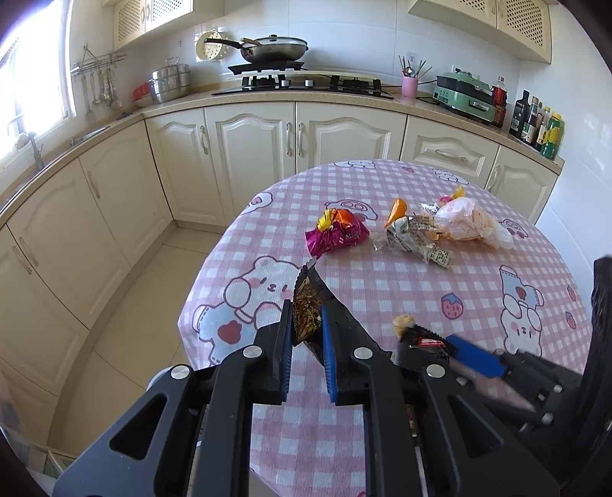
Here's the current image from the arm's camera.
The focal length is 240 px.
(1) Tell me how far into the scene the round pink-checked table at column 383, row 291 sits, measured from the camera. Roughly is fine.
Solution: about 21 cm
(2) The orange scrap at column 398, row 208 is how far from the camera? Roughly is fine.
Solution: about 25 cm
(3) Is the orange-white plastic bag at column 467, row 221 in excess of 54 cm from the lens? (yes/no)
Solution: no
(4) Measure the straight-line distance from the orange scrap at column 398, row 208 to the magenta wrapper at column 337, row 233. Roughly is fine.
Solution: about 8 cm
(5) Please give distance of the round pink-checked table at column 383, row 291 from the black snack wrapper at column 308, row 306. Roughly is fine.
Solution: about 11 cm
